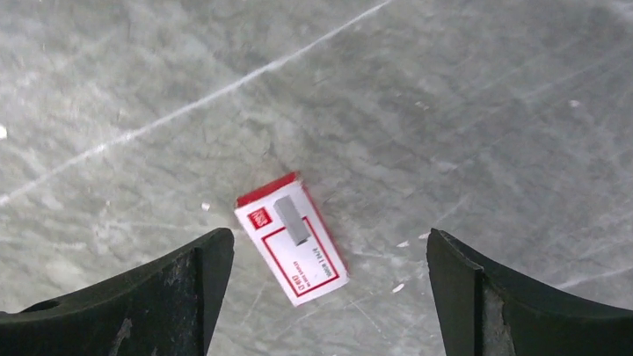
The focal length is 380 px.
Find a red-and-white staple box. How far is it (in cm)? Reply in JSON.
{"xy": [278, 215], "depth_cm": 19.8}
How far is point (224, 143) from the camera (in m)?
0.196
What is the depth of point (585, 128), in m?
0.231
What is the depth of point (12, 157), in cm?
18.0
